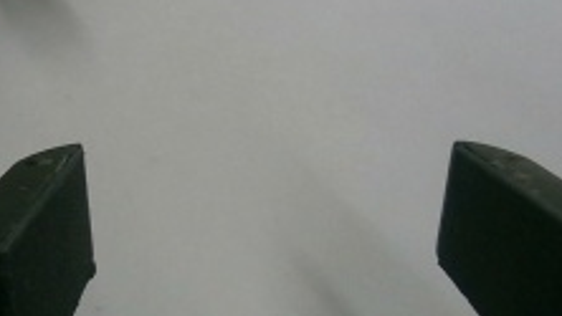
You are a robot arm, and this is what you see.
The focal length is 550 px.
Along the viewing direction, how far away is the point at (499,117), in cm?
19.3 cm.
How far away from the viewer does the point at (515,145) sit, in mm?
185 mm.
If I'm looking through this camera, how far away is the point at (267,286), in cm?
17.1 cm.
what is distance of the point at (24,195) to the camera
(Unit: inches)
3.2 in.
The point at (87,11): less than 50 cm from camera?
Yep.
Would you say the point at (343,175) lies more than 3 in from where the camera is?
Yep.
